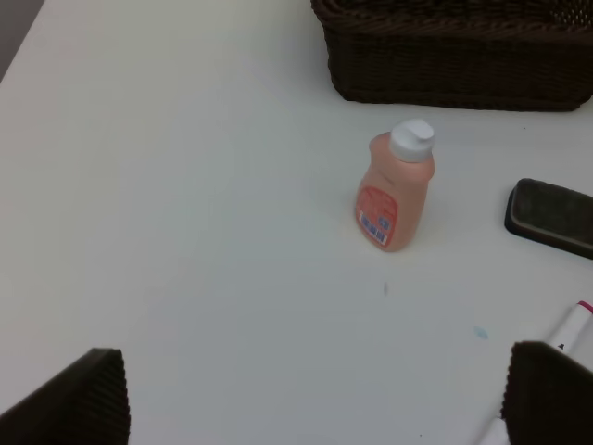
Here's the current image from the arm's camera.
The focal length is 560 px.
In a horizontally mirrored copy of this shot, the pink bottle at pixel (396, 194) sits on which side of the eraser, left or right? right
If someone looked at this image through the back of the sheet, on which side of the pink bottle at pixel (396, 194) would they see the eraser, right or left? left
